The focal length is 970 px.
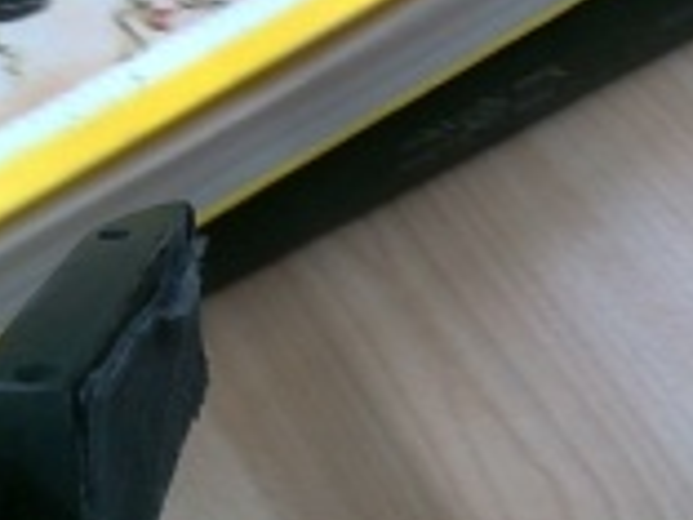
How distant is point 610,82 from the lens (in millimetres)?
183

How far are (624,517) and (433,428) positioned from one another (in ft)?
0.107

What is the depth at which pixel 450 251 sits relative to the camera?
17.2 centimetres

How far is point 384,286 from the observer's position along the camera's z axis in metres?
0.170

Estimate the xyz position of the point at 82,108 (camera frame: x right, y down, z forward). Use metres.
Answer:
(-0.033, -0.019, 0.121)

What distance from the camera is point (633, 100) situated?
0.608 ft

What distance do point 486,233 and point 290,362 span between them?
1.64 inches

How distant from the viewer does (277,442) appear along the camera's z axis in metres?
0.158

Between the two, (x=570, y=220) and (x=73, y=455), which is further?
(x=570, y=220)

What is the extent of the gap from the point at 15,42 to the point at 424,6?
0.054 m

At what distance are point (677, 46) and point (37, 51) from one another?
0.125m

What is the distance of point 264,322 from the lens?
16.8 centimetres

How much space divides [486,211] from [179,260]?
95mm

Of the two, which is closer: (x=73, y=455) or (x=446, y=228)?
(x=73, y=455)

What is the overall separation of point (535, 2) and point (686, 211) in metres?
0.055

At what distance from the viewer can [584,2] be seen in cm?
15.3

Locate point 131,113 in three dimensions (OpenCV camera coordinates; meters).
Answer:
(-0.026, -0.018, 0.120)

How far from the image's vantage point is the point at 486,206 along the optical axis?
0.176 m

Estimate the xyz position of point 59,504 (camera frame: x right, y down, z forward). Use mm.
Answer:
(-19, 16, 67)

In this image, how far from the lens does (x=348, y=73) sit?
5.08 inches
